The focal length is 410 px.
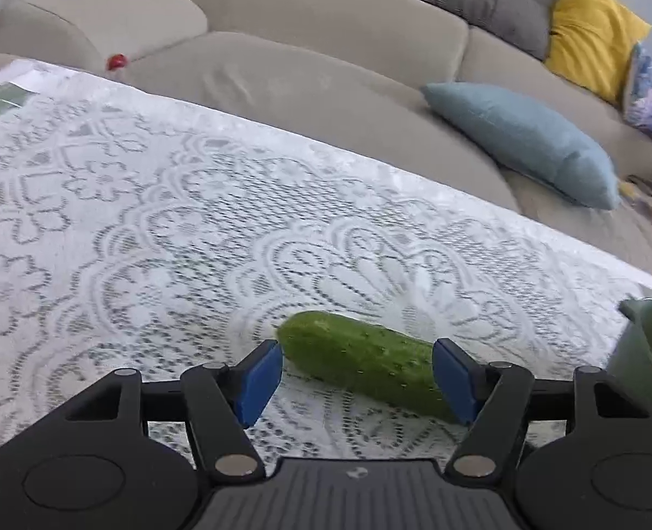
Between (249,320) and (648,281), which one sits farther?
(648,281)

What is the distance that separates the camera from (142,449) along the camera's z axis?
0.205 feet

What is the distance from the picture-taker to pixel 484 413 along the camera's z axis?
3.01 inches

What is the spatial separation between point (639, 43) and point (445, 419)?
164.6 centimetres

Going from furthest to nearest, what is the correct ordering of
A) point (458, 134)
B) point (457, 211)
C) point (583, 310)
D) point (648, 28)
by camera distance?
point (648, 28)
point (458, 134)
point (457, 211)
point (583, 310)

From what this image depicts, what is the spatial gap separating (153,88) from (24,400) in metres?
0.48

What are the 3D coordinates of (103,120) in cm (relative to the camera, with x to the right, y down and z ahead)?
(-23.9, -14.9, 36.5)

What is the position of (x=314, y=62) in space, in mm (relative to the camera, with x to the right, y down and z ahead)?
(-31, -440, 807)

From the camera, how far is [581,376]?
0.08m

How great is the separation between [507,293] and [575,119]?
117.3 centimetres

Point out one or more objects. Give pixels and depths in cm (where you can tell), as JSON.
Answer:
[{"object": "cucumber", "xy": [366, 361], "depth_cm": 19.8}, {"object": "lace tablecloth", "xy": [148, 225]}]

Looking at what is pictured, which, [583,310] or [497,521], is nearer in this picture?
[497,521]

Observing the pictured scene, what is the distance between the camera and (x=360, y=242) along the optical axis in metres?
0.34

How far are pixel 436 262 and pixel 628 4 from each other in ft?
5.34

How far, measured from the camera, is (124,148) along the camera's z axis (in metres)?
0.34

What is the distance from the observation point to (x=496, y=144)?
71.3 cm

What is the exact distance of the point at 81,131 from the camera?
334 millimetres

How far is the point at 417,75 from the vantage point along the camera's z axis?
1.08 metres
